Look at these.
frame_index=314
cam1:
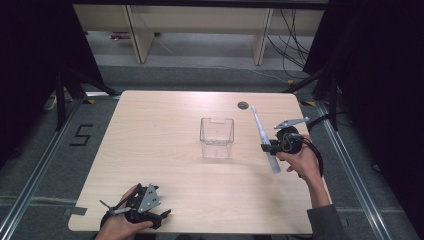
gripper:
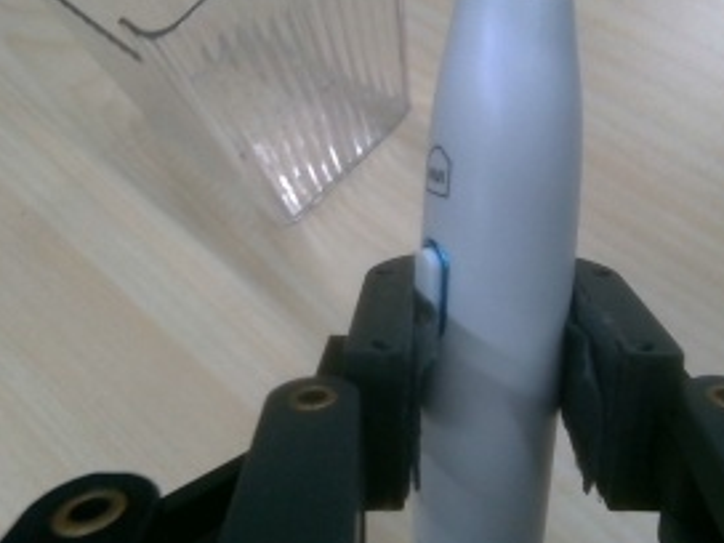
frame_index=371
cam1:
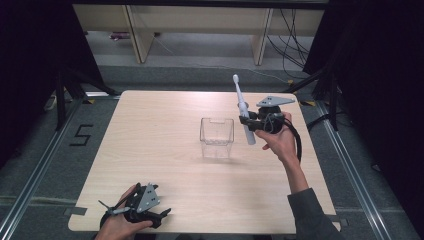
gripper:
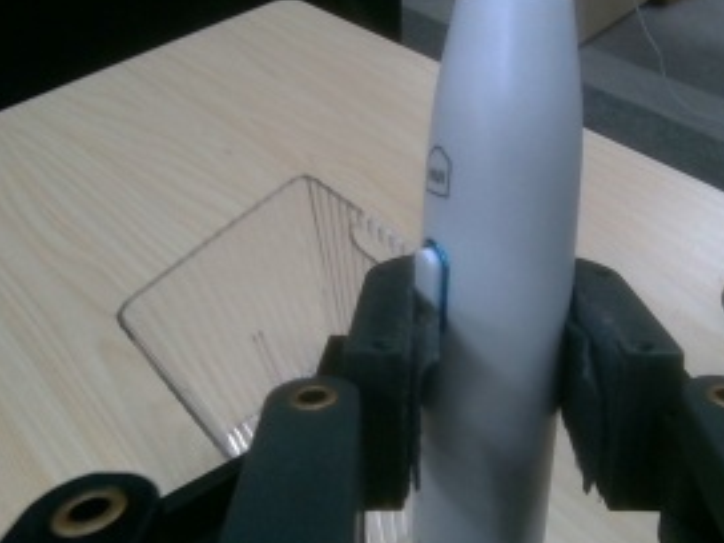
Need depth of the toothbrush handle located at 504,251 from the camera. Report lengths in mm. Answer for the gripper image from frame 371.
Approximately 81 mm

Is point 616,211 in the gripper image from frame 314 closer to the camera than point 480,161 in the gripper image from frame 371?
No

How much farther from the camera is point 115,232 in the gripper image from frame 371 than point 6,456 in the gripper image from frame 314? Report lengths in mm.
175 mm

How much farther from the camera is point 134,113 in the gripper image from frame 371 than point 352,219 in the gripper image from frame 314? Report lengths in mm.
255 mm

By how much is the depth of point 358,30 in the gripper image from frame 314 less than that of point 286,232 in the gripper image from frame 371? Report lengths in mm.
58 mm

